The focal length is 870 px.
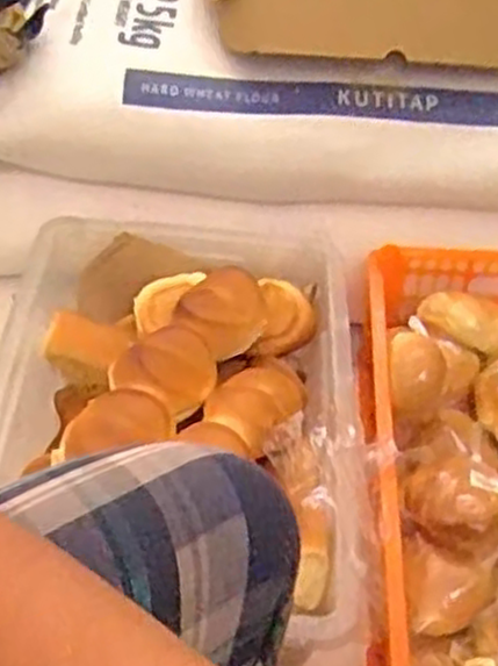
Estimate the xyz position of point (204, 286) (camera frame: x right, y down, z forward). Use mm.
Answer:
(-39, -41, 770)

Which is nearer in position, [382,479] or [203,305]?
[382,479]

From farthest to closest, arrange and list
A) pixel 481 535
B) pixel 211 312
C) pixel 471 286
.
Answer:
pixel 471 286, pixel 211 312, pixel 481 535

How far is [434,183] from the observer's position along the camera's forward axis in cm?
86.4

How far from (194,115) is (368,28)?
0.597ft

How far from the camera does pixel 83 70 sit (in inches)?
32.21

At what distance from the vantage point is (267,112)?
855mm

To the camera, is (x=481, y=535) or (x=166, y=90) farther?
(x=166, y=90)

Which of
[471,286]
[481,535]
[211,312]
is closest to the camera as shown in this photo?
[481,535]

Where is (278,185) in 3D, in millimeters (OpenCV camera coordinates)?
(29, -145, 864)

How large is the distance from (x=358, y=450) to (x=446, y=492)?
0.073 m

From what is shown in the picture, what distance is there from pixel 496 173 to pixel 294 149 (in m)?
0.199

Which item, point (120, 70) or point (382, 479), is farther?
point (120, 70)

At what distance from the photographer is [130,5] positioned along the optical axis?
0.883 meters

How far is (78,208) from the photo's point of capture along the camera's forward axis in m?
0.880

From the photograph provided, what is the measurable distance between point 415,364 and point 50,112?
0.406 meters

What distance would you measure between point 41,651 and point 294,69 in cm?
67.8

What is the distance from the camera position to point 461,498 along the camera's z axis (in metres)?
0.642

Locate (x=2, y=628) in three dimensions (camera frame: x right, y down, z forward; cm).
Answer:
(-7.5, 9.0, 26.6)

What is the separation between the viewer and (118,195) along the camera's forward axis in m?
0.877

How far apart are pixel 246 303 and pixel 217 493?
342mm

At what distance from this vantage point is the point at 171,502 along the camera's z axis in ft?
1.405

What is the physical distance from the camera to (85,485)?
1.435 feet
